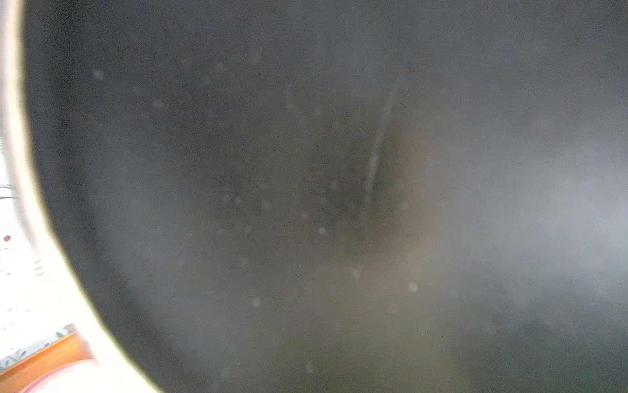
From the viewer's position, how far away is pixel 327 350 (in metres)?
0.06

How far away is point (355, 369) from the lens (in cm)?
5.9

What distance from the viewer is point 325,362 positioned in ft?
0.19

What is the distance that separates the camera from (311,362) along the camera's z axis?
0.192 ft

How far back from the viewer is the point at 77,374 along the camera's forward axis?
0.525 feet
